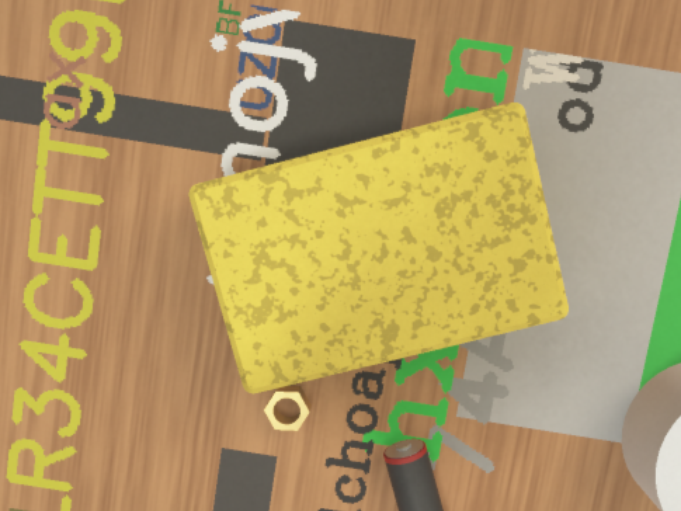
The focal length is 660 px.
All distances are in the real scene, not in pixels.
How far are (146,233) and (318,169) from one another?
72mm

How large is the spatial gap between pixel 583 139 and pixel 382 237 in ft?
0.257

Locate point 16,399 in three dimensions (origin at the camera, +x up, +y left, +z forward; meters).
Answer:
(-0.049, 0.109, 0.228)

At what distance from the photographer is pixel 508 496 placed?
22.3 cm

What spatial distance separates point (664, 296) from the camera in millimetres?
212

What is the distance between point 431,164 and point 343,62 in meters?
0.055

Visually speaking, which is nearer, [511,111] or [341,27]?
[511,111]

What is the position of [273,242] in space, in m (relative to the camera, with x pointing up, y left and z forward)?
(0.004, 0.018, 0.180)

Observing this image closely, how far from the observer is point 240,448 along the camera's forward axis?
0.226 metres

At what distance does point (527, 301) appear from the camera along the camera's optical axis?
179 mm

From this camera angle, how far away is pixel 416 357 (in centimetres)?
21.9

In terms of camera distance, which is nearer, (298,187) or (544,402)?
(298,187)

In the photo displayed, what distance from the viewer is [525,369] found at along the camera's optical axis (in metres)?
0.218

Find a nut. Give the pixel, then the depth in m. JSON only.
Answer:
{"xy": [282, 420], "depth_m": 0.220}

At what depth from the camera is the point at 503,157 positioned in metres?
0.174

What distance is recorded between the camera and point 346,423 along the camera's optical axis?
0.731ft

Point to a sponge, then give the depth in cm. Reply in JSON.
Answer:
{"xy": [381, 249], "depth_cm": 17.9}

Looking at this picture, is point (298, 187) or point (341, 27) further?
point (341, 27)

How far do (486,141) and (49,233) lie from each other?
0.469 ft
